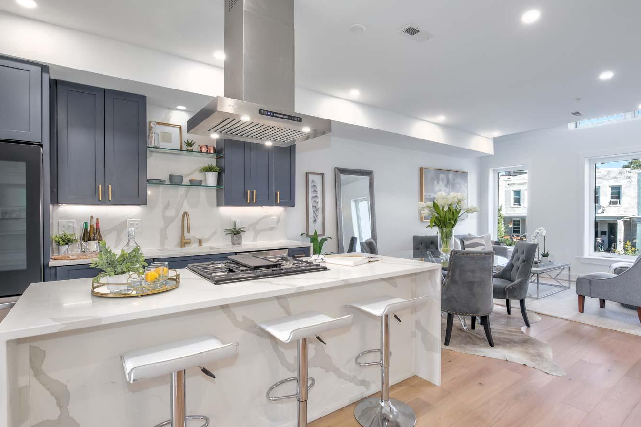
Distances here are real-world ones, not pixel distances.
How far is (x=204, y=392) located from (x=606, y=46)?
407 centimetres

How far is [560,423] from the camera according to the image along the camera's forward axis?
2.01 metres

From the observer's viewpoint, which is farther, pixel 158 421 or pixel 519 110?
pixel 519 110

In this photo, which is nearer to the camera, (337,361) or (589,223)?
(337,361)

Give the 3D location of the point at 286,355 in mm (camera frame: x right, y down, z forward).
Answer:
(-196, 839, 1980)

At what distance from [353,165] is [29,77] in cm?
384

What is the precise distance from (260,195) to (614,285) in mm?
4227

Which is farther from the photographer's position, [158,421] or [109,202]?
[109,202]

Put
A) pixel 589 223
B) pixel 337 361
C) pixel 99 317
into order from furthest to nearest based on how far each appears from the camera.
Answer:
1. pixel 589 223
2. pixel 337 361
3. pixel 99 317

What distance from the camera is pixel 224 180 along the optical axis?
386 centimetres

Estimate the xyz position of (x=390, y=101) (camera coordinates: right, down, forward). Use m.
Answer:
(0.90, -1.43, 4.36)

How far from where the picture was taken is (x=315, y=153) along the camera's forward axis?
496 centimetres

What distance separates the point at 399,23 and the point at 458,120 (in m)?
3.01

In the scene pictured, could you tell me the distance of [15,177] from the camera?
2.49 m

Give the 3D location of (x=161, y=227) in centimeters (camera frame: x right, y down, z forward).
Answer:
(-173, 16, 374)

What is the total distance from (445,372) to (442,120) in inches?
150

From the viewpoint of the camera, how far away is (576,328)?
359cm

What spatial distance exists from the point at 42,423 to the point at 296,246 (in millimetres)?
2926

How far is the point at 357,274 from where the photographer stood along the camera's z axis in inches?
78.7

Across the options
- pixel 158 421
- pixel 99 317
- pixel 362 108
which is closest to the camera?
pixel 99 317

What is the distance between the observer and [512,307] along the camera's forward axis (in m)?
4.36

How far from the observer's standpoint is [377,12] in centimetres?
250

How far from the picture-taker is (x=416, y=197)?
244 inches
